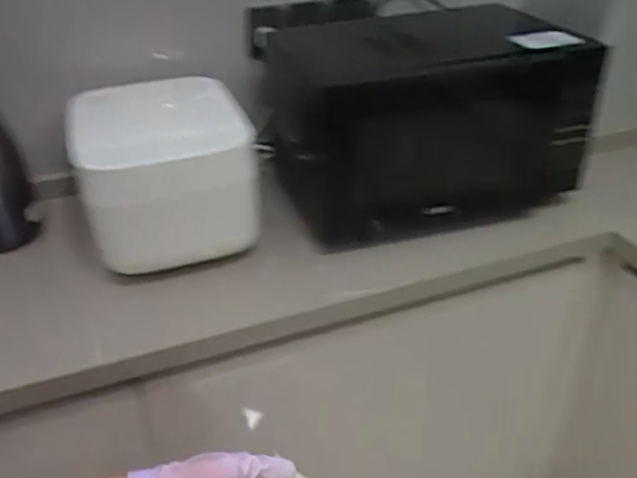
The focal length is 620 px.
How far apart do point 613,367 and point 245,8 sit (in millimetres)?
937

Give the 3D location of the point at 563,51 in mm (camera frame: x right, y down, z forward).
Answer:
(347, -266, 885)

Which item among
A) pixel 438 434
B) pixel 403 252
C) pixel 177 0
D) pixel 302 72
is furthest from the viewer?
pixel 438 434

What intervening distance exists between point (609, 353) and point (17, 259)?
102.4 cm

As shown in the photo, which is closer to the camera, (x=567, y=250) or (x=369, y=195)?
(x=567, y=250)

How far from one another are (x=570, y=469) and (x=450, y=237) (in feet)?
2.09

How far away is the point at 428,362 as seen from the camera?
1.33 m

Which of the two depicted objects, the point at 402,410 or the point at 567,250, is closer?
the point at 567,250

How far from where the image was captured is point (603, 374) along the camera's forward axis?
1.15 metres

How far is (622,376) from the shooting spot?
112.6cm

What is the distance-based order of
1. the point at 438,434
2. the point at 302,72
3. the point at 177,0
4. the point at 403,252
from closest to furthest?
the point at 403,252 → the point at 302,72 → the point at 177,0 → the point at 438,434

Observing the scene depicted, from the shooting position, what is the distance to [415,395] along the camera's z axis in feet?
4.58

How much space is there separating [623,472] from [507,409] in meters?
0.24

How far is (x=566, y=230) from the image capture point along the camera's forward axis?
3.314ft

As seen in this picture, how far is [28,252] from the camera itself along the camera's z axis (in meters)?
1.00

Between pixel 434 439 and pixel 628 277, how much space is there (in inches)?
24.77

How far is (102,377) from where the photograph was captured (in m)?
0.81

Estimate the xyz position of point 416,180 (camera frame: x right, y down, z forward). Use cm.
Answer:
(17.6, -10.4, 111.5)

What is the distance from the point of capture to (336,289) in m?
1.01

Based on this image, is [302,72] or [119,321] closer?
[119,321]

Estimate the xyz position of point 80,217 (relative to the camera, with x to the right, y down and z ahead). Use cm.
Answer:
(-38.2, -3.4, 100.4)

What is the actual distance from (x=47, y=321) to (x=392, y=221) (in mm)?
600

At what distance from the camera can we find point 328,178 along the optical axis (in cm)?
113.9
